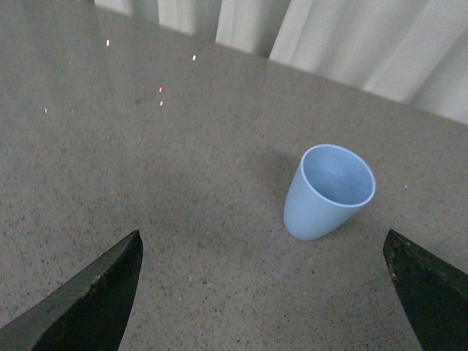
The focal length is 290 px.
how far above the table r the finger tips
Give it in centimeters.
21.5 cm.
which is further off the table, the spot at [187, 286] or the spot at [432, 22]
The spot at [432, 22].
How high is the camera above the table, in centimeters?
30.5 cm.
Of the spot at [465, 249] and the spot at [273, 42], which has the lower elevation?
The spot at [465, 249].
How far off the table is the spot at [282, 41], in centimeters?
4.5 cm.
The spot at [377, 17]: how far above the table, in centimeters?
13.1 cm.
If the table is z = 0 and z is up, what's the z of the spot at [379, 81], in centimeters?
2.8 cm.
